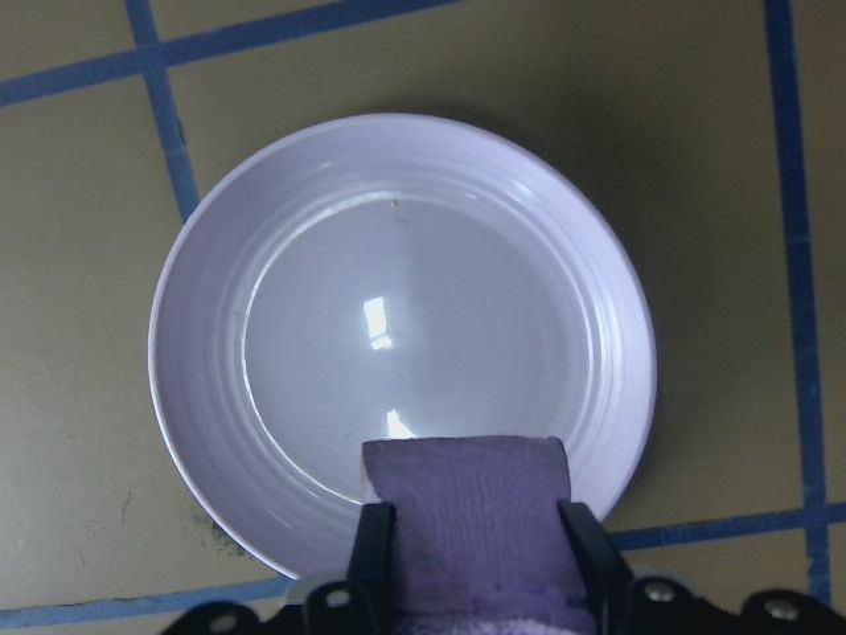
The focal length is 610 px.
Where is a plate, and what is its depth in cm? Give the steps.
Pixel: (391, 277)
Endpoints: (151, 380), (639, 285)
Span in the image = sqrt((639 - 151)**2 + (380 - 285)**2) = 497 px
Physical span ~ 19.4 cm
Depth = focal length * physical span / span in the image = 610 * 19.4 / 497 = 23.8 cm
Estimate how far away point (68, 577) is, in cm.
29.9
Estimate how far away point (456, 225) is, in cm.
24.8
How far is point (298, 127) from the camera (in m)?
0.248
